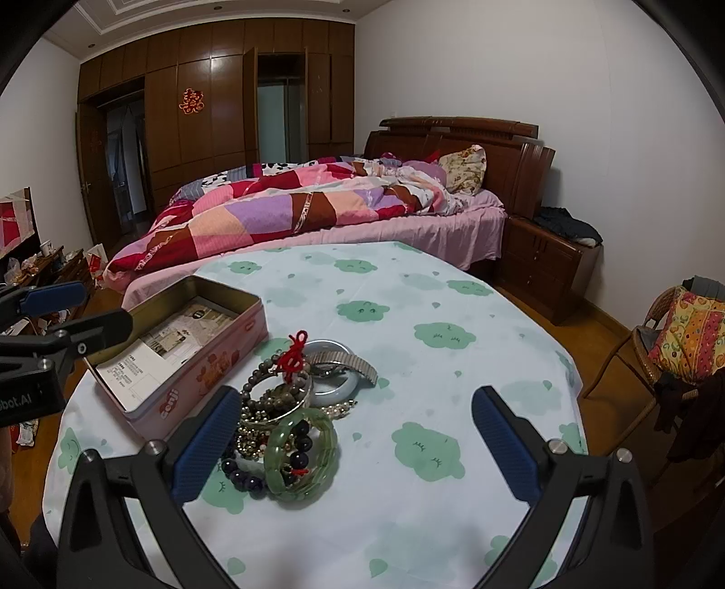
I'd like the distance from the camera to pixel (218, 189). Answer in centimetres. Around 111.0 centimetres.
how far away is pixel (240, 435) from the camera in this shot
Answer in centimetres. Around 19.4 centimetres.
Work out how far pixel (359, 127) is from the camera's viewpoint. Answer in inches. Around 121.0 inches.
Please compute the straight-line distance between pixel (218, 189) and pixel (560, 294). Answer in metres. Around 1.807 metres.
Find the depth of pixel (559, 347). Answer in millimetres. Around 292 millimetres.
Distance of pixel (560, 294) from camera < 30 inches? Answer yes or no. No.
